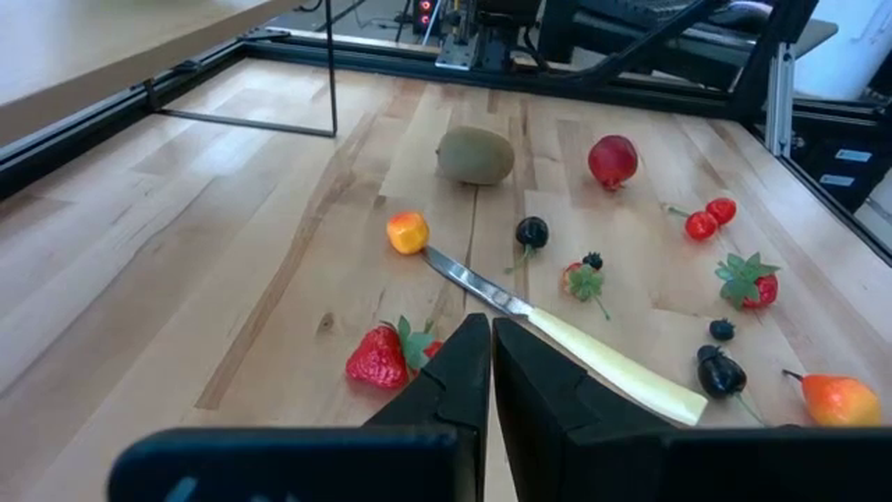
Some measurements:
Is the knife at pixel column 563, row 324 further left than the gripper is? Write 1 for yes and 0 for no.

0

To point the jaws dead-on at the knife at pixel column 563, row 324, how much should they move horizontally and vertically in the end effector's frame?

61 millimetres to the right and 82 millimetres down

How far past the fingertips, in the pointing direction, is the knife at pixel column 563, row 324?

155 millimetres

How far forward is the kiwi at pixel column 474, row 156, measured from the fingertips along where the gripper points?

315 millimetres

